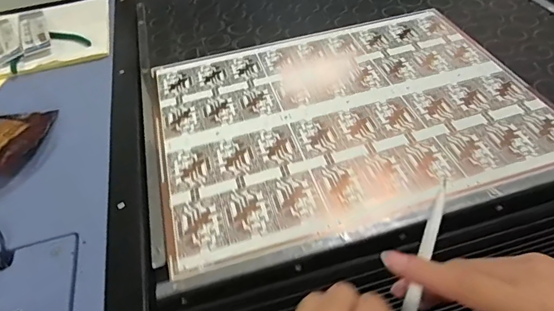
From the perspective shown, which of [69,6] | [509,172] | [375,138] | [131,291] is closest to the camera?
[131,291]

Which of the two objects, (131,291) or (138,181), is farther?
(138,181)

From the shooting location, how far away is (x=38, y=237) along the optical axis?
0.46 m

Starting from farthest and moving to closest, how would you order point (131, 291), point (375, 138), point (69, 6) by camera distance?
point (69, 6)
point (375, 138)
point (131, 291)

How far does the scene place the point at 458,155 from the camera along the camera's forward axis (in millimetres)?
492

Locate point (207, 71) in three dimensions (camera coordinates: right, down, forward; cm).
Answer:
(-10.7, -13.0, 65.3)

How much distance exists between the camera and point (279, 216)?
1.482 feet

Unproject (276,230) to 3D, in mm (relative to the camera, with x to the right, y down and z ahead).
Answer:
(0, 76, 441)

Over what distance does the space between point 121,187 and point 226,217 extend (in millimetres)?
137

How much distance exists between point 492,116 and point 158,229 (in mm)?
423

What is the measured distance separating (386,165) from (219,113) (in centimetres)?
23.4

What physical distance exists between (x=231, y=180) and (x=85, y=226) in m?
0.16

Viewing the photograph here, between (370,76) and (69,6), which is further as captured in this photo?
(69,6)

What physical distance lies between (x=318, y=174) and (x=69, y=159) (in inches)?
12.55

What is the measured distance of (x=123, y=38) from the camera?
0.75 m

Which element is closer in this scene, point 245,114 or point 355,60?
point 245,114

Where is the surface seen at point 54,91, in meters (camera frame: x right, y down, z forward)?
(-0.344, -0.100, 0.661)

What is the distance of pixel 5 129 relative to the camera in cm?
59.7

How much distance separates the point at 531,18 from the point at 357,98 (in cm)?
38.1

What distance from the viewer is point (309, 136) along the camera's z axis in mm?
533

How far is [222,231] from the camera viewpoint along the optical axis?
0.45 metres

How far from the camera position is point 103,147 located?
0.56 metres

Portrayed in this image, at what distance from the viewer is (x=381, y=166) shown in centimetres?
49.1
